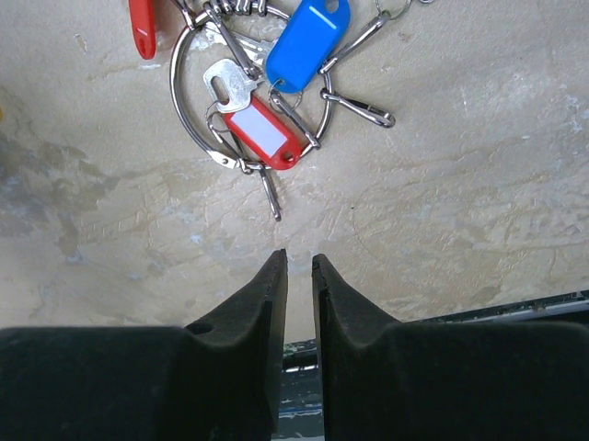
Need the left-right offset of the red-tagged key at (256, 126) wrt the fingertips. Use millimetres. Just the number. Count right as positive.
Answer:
-22
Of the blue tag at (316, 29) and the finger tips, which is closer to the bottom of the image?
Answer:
the finger tips
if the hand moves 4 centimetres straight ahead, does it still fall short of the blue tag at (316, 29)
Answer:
yes
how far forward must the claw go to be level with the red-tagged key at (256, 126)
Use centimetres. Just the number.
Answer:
7.8
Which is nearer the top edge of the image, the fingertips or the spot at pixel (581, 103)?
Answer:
the spot at pixel (581, 103)
